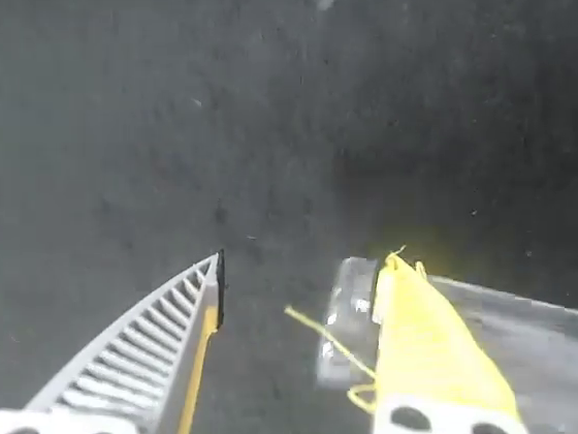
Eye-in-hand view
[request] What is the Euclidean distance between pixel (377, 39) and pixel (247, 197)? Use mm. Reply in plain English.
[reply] Roughly 67 millimeters.
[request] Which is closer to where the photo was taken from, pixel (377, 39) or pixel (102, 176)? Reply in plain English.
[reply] Pretty sure it's pixel (377, 39).
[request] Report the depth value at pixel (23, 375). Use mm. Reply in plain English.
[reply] 203 millimeters, roughly.
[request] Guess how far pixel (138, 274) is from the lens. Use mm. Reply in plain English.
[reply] Looks like 182 millimeters.
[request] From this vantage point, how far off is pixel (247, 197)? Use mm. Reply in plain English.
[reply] Its depth is about 165 millimeters.
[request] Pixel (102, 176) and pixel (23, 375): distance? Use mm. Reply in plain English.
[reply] The distance is about 97 millimeters.
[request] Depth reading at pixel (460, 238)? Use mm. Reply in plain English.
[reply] 147 millimeters from the camera.
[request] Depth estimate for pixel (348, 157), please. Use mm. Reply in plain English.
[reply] 154 millimeters, roughly.
